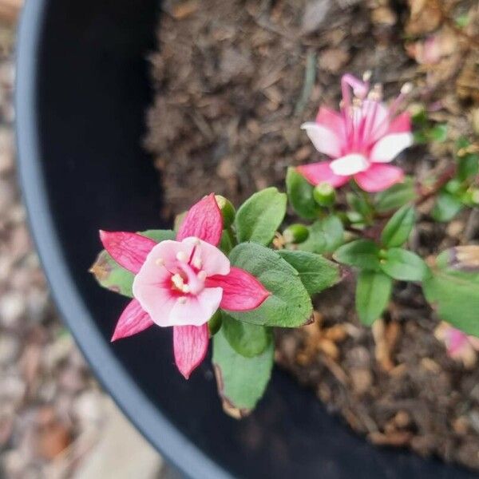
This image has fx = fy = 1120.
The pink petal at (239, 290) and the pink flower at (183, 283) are 13 mm apart.
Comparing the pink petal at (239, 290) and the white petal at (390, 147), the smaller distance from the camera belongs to the pink petal.
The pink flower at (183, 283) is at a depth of 254 mm.
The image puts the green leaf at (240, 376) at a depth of 288 mm.
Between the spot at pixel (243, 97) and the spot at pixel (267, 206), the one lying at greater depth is the spot at pixel (243, 97).
